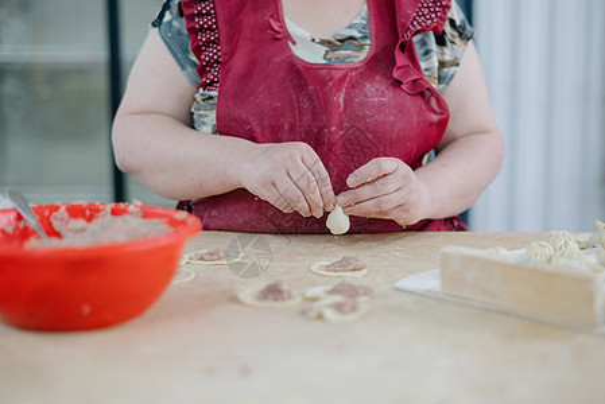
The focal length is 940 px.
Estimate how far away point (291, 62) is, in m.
1.46
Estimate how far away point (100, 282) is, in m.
0.96
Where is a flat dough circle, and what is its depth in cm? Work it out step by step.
Pixel: (266, 303)
Edge pixels: (237, 295), (299, 303)
Span in the image = sqrt((299 - 237)^2 + (303 - 295)^2) = 63 px
Actual span ≈ 7.2 cm
Depth = focal length * actual span / span in the image = 940 * 7.2 / 63 = 107.4 cm
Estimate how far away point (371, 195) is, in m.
1.32
